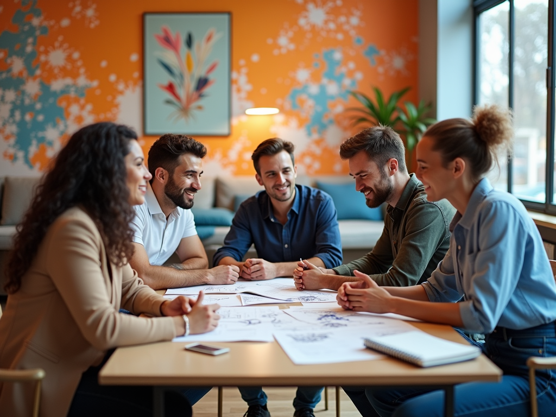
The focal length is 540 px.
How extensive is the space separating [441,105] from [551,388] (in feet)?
13.7

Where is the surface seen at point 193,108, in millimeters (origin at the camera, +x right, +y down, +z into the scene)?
(-881, -1038, 5562)

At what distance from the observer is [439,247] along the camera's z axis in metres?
2.03

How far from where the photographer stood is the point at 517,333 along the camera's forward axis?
1.46 metres

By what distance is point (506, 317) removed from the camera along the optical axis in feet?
4.71

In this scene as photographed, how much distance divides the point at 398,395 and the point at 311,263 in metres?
0.89

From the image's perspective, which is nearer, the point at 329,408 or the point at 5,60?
the point at 329,408

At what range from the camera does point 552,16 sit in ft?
11.7

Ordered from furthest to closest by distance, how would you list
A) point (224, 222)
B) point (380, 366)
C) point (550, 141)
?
point (224, 222)
point (550, 141)
point (380, 366)

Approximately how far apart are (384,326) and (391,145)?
2.94ft

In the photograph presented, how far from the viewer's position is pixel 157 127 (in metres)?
5.58

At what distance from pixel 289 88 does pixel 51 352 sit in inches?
181

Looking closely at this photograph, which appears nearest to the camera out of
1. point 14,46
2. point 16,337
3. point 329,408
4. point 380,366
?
point 380,366

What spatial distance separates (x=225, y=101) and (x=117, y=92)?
113cm

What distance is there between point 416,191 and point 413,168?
3.60m

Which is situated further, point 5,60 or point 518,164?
point 5,60

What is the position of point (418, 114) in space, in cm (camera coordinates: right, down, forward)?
(135, -90, 513)

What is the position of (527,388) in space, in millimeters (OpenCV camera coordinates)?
(640, 462, 1377)

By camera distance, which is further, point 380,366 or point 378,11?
point 378,11

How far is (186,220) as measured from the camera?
255 cm

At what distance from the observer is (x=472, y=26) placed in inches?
199

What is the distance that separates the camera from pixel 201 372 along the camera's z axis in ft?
3.72

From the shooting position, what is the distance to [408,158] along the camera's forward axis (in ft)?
17.3
